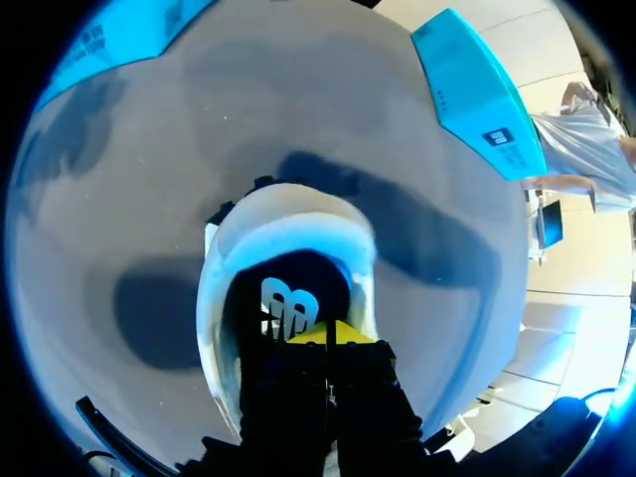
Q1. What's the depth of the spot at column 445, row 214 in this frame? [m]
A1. around 0.258 meters

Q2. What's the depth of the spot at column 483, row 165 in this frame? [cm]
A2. around 33.8 centimeters

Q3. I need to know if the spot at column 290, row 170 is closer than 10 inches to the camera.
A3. yes

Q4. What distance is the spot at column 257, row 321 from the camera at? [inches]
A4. around 3.9 inches

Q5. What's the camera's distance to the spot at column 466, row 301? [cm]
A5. around 28.8 centimeters

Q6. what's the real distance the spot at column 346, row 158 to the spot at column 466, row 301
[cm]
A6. around 29.3 centimeters

